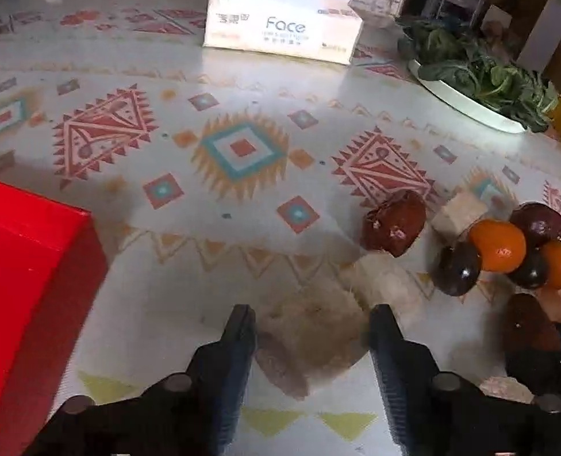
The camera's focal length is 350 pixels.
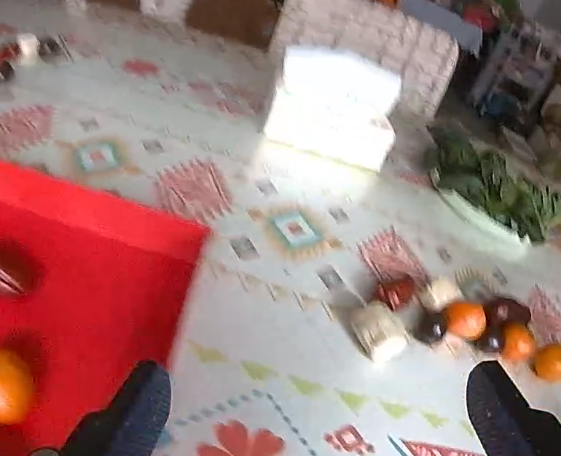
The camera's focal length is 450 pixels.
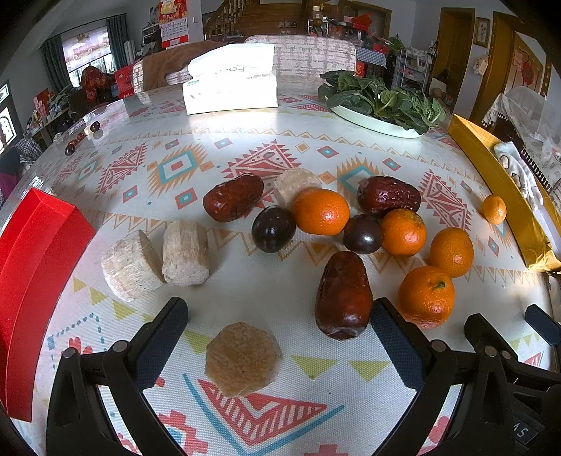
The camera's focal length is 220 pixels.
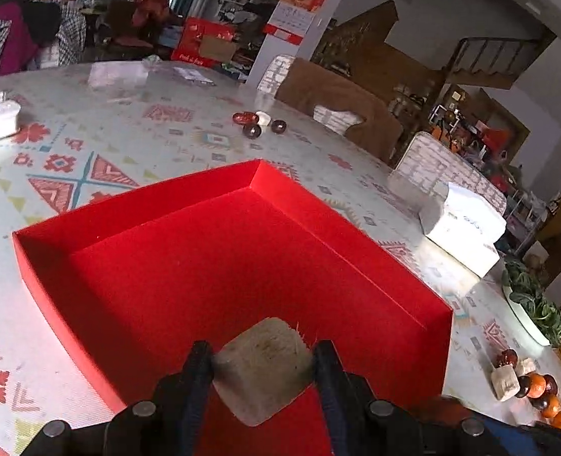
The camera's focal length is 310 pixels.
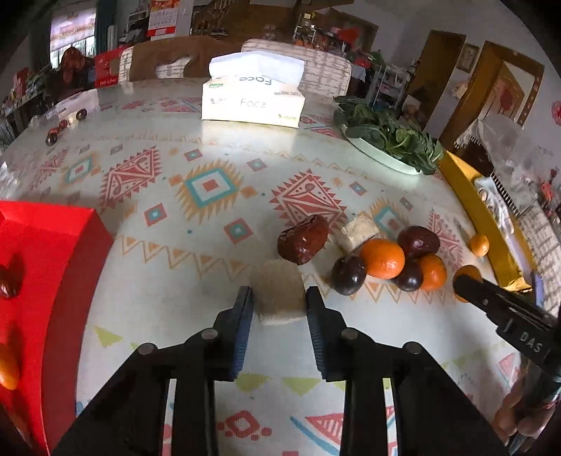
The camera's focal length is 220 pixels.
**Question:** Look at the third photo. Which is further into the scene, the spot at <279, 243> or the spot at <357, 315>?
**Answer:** The spot at <279, 243>, it's more distant.

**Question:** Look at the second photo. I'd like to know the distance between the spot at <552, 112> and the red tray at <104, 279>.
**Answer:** That's roughly 3924 millimeters.

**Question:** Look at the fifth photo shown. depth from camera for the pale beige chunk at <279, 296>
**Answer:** Maybe 114 millimeters.

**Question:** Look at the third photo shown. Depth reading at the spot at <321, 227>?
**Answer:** About 120 millimeters from the camera.

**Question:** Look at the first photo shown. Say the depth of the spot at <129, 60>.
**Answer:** 254 millimeters, roughly.

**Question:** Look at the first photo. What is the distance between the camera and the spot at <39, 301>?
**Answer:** Approximately 91 millimeters.

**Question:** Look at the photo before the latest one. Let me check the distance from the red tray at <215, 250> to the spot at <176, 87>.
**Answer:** Best guess: 455 millimeters.

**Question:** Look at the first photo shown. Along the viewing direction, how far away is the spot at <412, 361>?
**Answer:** Roughly 85 millimeters.

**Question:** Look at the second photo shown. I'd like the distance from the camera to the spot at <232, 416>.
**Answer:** Roughly 230 millimeters.

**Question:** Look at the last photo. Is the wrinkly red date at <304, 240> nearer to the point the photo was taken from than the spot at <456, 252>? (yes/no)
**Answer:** Yes

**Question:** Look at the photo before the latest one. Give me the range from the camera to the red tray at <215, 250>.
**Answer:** Depth: 219 millimeters.

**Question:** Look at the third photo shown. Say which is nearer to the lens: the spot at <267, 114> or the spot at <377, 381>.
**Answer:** The spot at <377, 381> is nearer.

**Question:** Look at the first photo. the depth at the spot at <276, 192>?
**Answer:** It's 187 millimeters away.

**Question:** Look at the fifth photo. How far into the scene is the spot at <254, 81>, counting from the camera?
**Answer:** I'd estimate 232 millimeters.

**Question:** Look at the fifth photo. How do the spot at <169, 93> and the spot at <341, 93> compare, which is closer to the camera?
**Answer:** The spot at <169, 93> is closest.

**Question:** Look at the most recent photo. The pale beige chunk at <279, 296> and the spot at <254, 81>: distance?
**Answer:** Best guess: 268 millimeters.

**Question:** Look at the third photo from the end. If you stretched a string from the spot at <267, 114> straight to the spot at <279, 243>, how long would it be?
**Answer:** Close to 222 millimeters.

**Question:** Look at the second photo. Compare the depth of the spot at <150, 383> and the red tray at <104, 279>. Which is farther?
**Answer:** It's the red tray at <104, 279>.

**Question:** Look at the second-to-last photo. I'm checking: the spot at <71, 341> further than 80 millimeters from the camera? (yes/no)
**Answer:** Yes

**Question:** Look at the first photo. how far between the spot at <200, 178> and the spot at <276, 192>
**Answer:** That's roughly 41 millimeters.

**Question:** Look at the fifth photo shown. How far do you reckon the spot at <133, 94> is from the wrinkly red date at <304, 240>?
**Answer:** Just about 520 millimeters.

